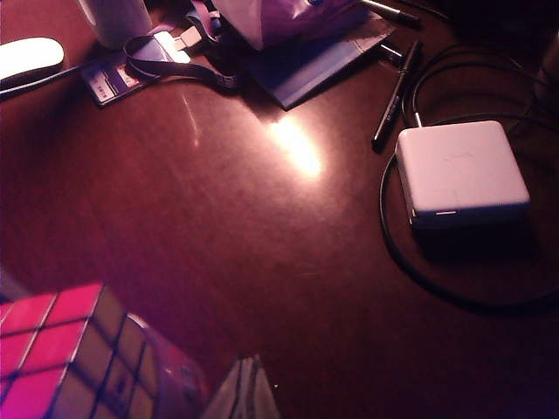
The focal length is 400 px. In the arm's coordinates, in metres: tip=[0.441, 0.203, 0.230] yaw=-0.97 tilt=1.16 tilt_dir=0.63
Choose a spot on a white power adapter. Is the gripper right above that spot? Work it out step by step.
White power adapter: pixel (460, 176)
Going straight down, the gripper lands: below the picture
Error right in the picture ~ 0.122 m
Error up in the picture ~ 0.161 m
Picture right, in the arm's axes = (cos(yaw), sin(yaw)) = (cos(-0.97), sin(-0.97)) = (0.565, -0.825)
Picture up, in the arm's axes = (-sin(yaw), cos(yaw)) = (0.825, 0.565)
Move = error right * picture right + error up * picture up = 0.122 * (0.565, -0.825) + 0.161 * (0.825, 0.565) = (0.202, -0.010) m
Target = tip + move = (0.441, 0.203) + (0.202, -0.010) = (0.643, 0.193) m
Length of the move = sqrt(0.202**2 + (-0.010)**2) = 0.202 m
Lined up (within 0.02 m)? 0.202 >= 0.02, so no
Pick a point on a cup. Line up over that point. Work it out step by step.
Cup: pixel (117, 21)
Going straight down, the gripper lands: below the picture
Error right in the picture ~ -0.184 m
Error up in the picture ~ 0.375 m
Picture right, in the arm's axes = (cos(yaw), sin(yaw)) = (cos(-0.97), sin(-0.97)) = (0.565, -0.825)
Picture up, in the arm's axes = (-sin(yaw), cos(yaw)) = (0.825, 0.565)
Move = error right * picture right + error up * picture up = -0.184 * (0.565, -0.825) + 0.375 * (0.825, 0.565) = (0.205, 0.364) m
Target = tip + move = (0.441, 0.203) + (0.205, 0.364) = (0.646, 0.567) m
Length of the move = sqrt(0.205**2 + 0.364**2) = 0.418 m
Lined up before moving (within 0.02 m)? 0.418 >= 0.02, so no
